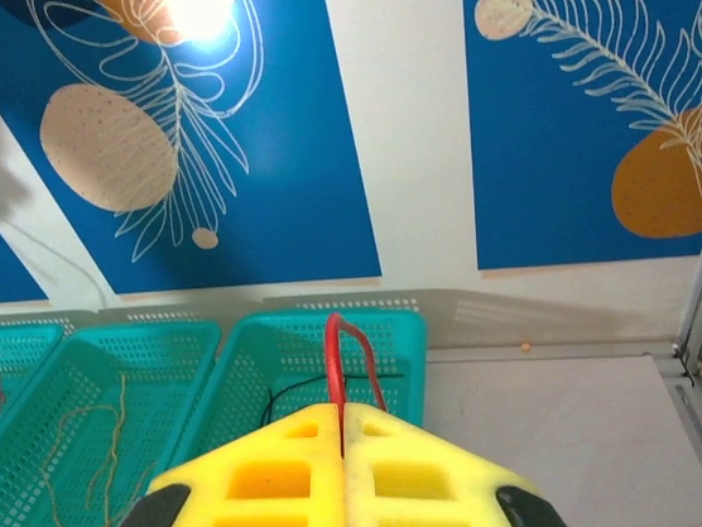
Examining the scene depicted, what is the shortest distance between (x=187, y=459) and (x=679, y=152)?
611 mm

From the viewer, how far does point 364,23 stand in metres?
0.464

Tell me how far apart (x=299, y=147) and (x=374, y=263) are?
18.6 cm

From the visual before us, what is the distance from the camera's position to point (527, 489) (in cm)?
6.6

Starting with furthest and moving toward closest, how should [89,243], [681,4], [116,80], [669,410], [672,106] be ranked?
[89,243]
[669,410]
[116,80]
[672,106]
[681,4]

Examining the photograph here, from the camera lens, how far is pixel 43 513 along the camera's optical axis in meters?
0.621

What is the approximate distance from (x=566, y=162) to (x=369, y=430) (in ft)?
1.710

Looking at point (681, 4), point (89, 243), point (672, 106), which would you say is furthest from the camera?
point (89, 243)

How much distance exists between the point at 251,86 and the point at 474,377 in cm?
45.8

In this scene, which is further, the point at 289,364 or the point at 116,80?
the point at 289,364

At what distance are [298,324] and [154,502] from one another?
24.29 inches

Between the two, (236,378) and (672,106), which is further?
(236,378)

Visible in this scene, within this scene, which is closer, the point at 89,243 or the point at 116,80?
the point at 116,80

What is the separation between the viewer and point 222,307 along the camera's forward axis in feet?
2.443

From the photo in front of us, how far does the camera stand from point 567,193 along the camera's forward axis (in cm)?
55.6

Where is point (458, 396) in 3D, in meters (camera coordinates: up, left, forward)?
(-0.172, -0.140, 0.651)

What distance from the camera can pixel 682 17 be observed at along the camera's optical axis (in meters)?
0.433

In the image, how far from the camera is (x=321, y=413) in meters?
0.086

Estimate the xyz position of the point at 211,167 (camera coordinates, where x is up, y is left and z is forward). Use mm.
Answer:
(115, 167, 587)

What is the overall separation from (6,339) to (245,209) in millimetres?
491

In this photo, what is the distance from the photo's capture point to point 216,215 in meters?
0.633

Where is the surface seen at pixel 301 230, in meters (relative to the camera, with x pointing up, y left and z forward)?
(0.042, 0.064, 0.633)

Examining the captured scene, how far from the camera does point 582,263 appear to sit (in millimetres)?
615
